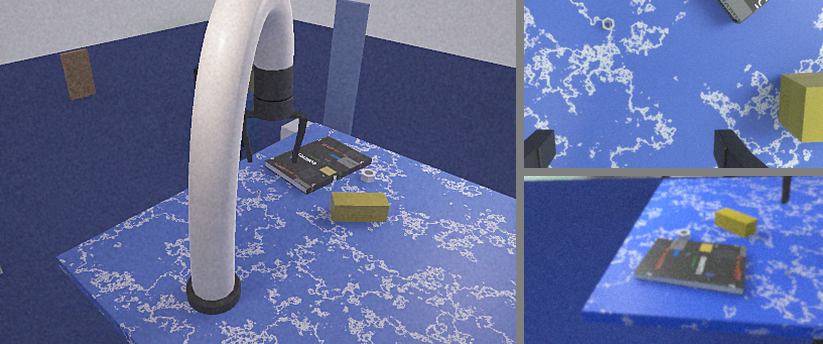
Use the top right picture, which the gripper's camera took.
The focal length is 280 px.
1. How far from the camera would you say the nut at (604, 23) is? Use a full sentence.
Along the camera's viewing axis, the nut at (604, 23) is 0.230 metres out.
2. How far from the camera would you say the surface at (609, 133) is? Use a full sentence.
Along the camera's viewing axis, the surface at (609, 133) is 0.263 metres out.
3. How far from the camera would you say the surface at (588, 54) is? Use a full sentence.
Along the camera's viewing axis, the surface at (588, 54) is 0.241 metres out.
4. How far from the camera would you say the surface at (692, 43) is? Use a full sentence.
Along the camera's viewing axis, the surface at (692, 43) is 0.246 metres out.
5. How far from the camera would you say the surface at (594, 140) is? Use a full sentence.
Along the camera's viewing axis, the surface at (594, 140) is 0.264 metres out.
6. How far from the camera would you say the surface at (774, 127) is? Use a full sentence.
Along the camera's viewing axis, the surface at (774, 127) is 0.275 metres out.
